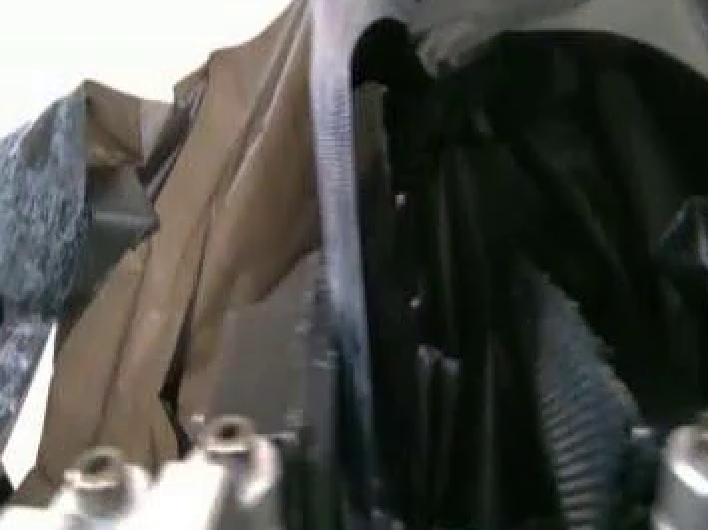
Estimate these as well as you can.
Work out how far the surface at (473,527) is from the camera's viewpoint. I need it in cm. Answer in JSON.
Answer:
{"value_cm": 10.3}
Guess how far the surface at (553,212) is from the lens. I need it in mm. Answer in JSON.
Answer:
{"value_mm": 124}
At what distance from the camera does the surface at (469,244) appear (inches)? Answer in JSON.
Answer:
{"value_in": 4.6}
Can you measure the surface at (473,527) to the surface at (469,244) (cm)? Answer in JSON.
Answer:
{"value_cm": 3.7}
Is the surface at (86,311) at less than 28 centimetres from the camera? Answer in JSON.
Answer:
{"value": true}
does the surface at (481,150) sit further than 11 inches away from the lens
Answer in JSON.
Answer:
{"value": false}
